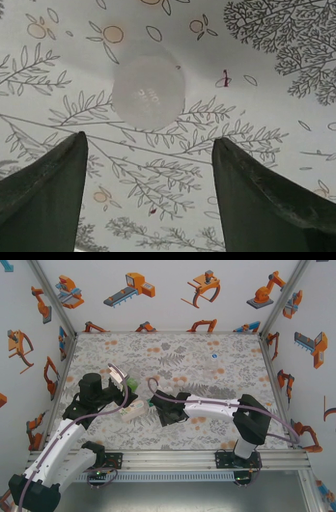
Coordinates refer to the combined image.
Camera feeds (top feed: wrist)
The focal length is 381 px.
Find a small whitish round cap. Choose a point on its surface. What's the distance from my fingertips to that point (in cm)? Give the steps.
Where the fingertips would meet: at (149, 143), depth ≈ 14.9 cm
Small whitish round cap: at (148, 89), depth ≈ 17.6 cm
Forward = object depth - fingertip depth = 17.6 - 14.9 = 2.7 cm
Right of the fingertips ≈ -0.1 cm
Down from the fingertips ≈ -2.1 cm
Total distance = √(forward² + right² + down²) = √(2.7² + (-0.1)² + (-2.1)²) = 3.4 cm
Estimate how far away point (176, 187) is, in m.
0.20
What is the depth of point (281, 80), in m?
0.17
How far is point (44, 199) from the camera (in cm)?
9.1
